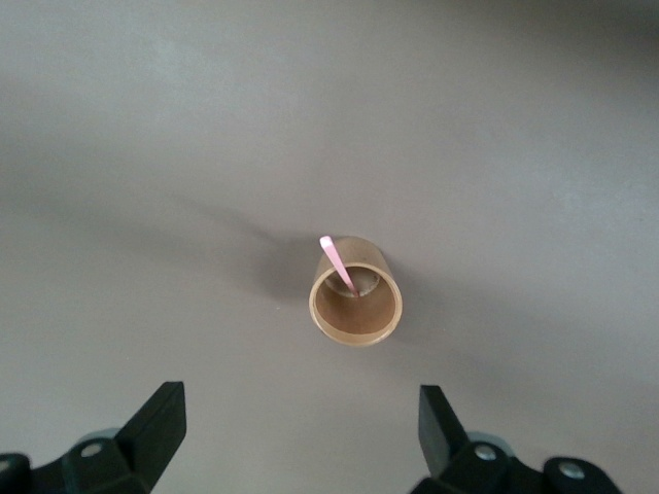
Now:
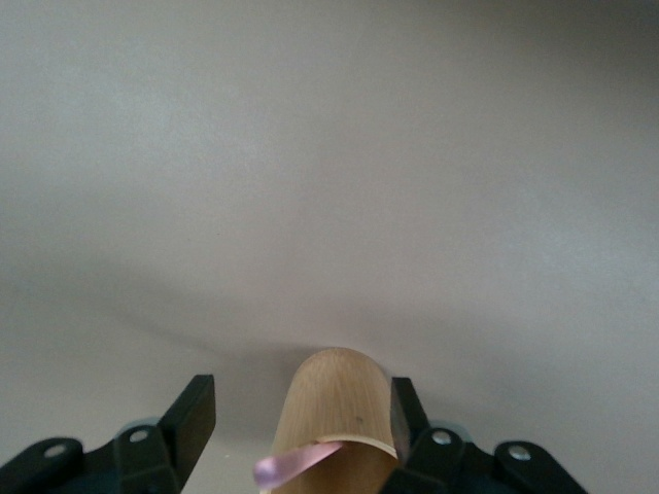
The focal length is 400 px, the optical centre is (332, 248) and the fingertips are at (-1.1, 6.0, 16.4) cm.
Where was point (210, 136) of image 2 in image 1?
[265, 91]
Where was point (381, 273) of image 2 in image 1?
[383, 186]
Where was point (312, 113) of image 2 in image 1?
[336, 75]
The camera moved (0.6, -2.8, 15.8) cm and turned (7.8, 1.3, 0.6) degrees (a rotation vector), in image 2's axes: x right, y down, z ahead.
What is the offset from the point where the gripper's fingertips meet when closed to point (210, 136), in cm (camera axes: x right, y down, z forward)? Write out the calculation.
Same point in image 1: (265, 91)
Lens distortion: small
Without the rotation = (265, 91) rotated by (-7.8, -1.3, -0.6) degrees = (257, 151)
Disparity in x = 257 - 210 = 47 px
Pixels from centre = 257 - 332 = -75 px
Depth = (focal length * move right - pixels from centre * move ahead) / disparity = (400 * 0.6 - (-75) * 15.8) / 47 = (240 - (-1185)) / 47 = 1425 / 47 = 30.3 cm
Right of the camera = (x - centre x) * depth / focal length = (210 - 332) * 30.3 / 400 = -9.2 cm
Down from the camera = (y - centre y) * depth / focal length = (136 - 248) * 30.3 / 400 = -8.5 cm
From the fingertips = (right, down, depth) - fingertips = (-9.2, -8.5, 30.3) - (-1.1, 6.0, 16.4) = (-8.1, -14.5, 13.9) cm
Between the fingers? no
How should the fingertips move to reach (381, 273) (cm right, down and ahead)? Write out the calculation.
Same point in image 1: (383, 186)
Lens distortion: small
Without the rotation = (383, 186) rotated by (-7.8, -1.3, -0.6) degrees = (373, 241)
Disparity in y = 241 - 273 = -32 px
Pixels from centre = 241 - 248 = -7 px
Depth = (focal length * move down - pixels from centre * move ahead) / disparity = (400 * (-2.8) - (-7) * 15.8) / (-32) = (-1120 - (-110.6)) / (-32) = -1009.4 / (-32) = 31.5 cm
Right of the camera = (x - centre x) * depth / focal length = (381 - 332) * 31.5 / 400 = 3.9 cm
Down from the camera = (y - centre y) * depth / focal length = (273 - 248) * 31.5 / 400 = 2.0 cm
From the fingertips = (right, down, depth) - fingertips = (3.9, 2.0, 31.5) - (-1.1, 6.0, 16.4) = (5.0, -4.0, 15.1) cm
Between the fingers? no
